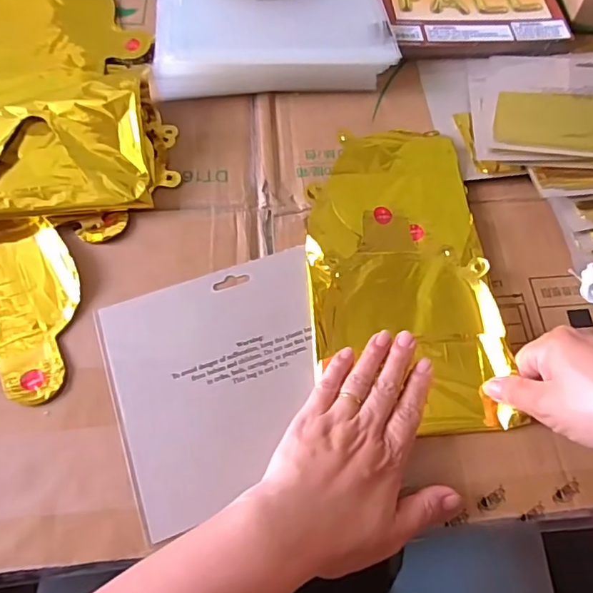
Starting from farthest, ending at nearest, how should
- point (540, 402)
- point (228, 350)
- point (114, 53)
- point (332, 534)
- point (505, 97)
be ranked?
point (114, 53) → point (505, 97) → point (228, 350) → point (540, 402) → point (332, 534)

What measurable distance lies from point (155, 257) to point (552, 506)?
33.8 centimetres

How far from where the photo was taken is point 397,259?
41.4cm

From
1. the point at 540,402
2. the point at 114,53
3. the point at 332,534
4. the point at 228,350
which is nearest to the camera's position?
the point at 332,534

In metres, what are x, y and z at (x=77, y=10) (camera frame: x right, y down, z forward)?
(-0.230, -0.302, 0.563)

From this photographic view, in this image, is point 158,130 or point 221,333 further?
point 158,130

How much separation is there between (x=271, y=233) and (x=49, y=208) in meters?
0.171

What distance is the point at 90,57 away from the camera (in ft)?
1.712

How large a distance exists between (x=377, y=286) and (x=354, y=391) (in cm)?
9.1

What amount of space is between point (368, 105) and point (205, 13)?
0.186 metres

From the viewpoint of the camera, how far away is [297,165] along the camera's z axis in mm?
468

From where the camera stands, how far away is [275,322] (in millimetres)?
398

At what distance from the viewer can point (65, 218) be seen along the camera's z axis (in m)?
0.433

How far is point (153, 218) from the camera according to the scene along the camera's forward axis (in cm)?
43.7

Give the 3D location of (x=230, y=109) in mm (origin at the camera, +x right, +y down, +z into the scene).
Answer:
(-62, -179, 501)

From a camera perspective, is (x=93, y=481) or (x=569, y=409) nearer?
(x=569, y=409)

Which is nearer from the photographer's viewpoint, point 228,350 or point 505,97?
point 228,350

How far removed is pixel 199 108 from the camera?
502 mm

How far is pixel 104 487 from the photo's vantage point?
13.78 inches

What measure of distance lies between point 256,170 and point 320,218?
7.8cm

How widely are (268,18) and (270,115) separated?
10.9 cm

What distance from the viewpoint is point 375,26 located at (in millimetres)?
511

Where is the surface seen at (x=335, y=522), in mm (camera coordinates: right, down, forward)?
(22, 124, 296)
